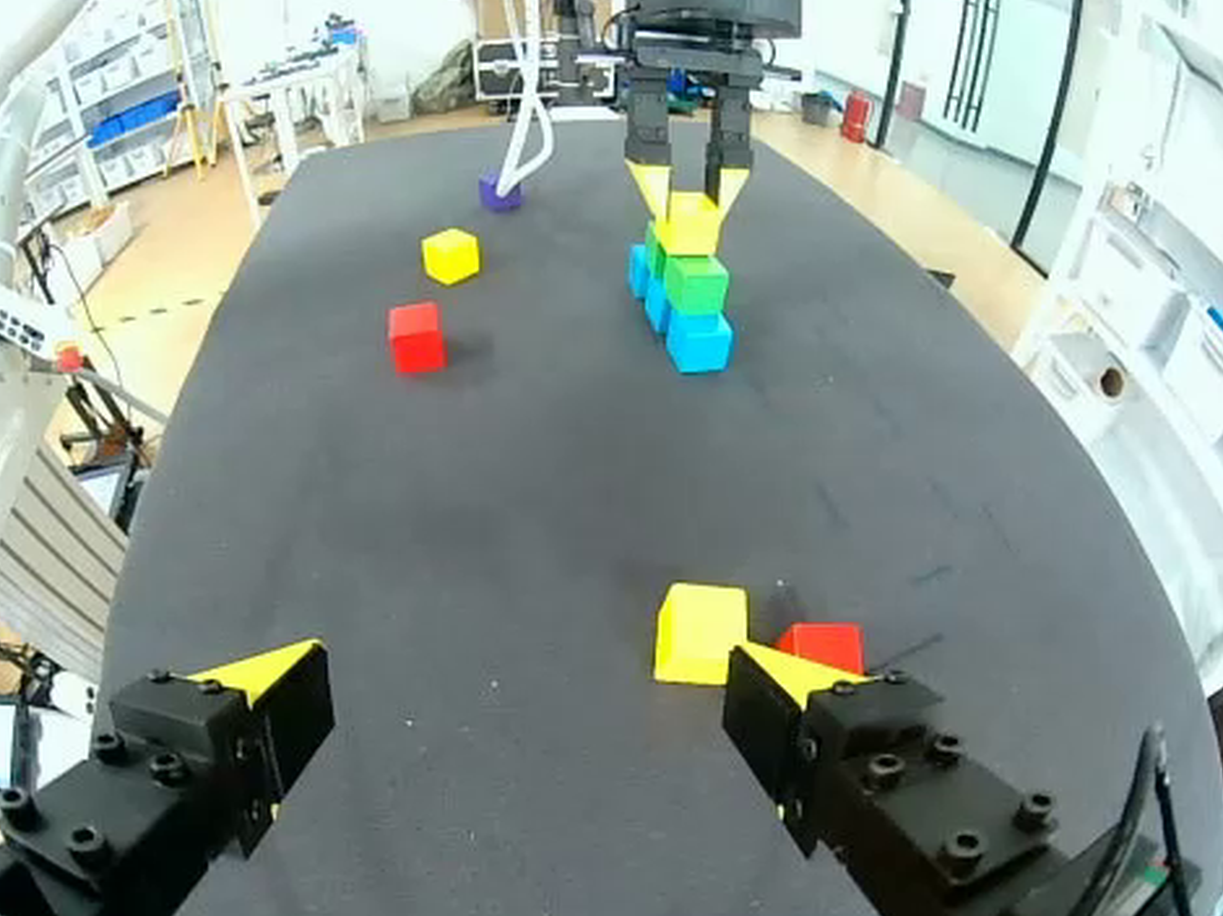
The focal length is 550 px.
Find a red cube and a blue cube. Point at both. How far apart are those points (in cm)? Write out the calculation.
Red cube: pixel (412, 326), depth ≈ 31.4 cm
Blue cube: pixel (701, 339), depth ≈ 31.3 cm
Offset across the image ≈ 17.1 cm
Depth offset = 31.4 - 31.3 = 0.1 cm
Distance = sqrt(offset across the image^2 + depth offset^2) = sqrt(17.1^2 + 0.1^2) = 17.1 cm
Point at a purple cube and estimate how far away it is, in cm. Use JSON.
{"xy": [493, 201], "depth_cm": 48.4}
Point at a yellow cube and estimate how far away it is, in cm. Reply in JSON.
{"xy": [701, 618], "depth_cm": 19.3}
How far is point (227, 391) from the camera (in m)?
0.325
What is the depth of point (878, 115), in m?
3.417
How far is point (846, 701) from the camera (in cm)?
6.6
